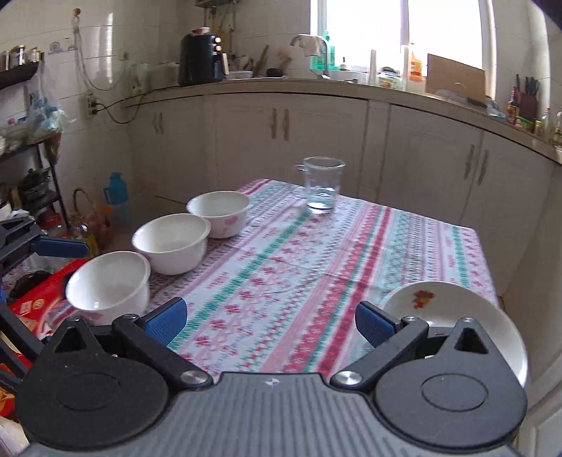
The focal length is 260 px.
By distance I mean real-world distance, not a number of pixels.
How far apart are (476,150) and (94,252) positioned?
1767mm

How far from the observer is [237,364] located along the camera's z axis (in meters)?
0.237

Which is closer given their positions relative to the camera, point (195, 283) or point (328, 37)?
point (195, 283)

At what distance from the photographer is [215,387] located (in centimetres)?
5.3

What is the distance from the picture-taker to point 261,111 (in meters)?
1.097

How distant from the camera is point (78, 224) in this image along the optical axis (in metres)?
1.110

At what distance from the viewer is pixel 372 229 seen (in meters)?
0.466

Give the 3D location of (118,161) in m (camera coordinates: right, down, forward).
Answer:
(-1.107, -0.579, 1.597)

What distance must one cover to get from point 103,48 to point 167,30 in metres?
0.553

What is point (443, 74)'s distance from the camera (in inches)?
36.74

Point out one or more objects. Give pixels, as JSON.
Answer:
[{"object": "glass mug", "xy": [321, 185]}]

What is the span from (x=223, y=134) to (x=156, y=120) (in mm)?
561

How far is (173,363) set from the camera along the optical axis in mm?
62

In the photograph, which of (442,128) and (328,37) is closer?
(442,128)

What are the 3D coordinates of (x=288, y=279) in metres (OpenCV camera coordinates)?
(0.022, 0.051, 0.351)

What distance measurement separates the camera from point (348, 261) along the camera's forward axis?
1.264 feet

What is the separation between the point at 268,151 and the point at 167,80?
89.5cm

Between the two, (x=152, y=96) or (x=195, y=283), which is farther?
(x=152, y=96)
